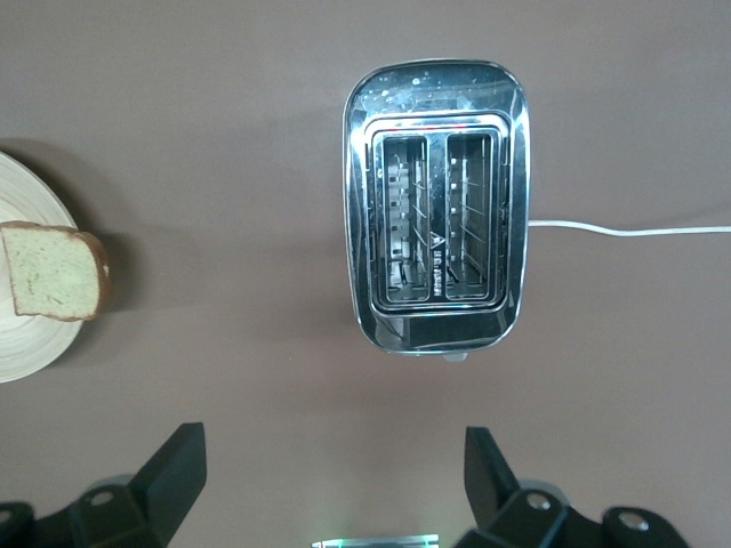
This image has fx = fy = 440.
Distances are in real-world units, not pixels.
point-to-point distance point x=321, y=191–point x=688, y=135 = 17.5 inches
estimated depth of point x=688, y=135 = 20.5 inches
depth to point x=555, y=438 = 24.7 inches
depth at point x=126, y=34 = 19.7 inches
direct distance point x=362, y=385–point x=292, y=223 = 9.5 inches
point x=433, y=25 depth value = 19.5 inches
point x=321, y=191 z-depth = 21.4 inches
